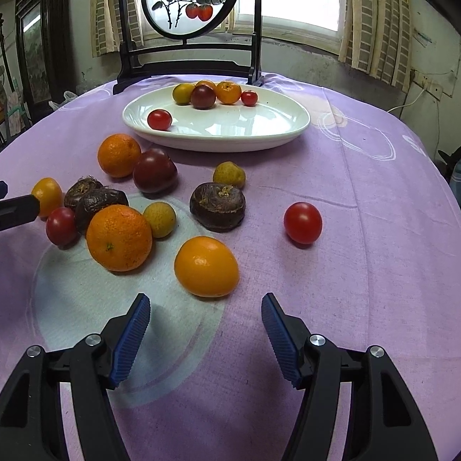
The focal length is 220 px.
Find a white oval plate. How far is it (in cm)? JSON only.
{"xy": [277, 120], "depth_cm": 26.9}
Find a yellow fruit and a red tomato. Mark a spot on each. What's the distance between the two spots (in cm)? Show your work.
Yellow fruit: at (159, 213), depth ≈ 14.8 cm
Red tomato: at (303, 218), depth ≈ 14.1 cm
Difference across the image ≈ 10.0 cm
Depth difference = 14.8 - 14.1 = 0.7 cm
Distance = √(difference across the image² + depth difference²) = √(10.0² + 0.7²) = 10.0 cm
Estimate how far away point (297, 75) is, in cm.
74.5
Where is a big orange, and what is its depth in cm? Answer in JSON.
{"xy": [119, 234], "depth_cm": 12.0}
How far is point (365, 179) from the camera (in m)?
0.198
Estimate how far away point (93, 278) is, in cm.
14.0
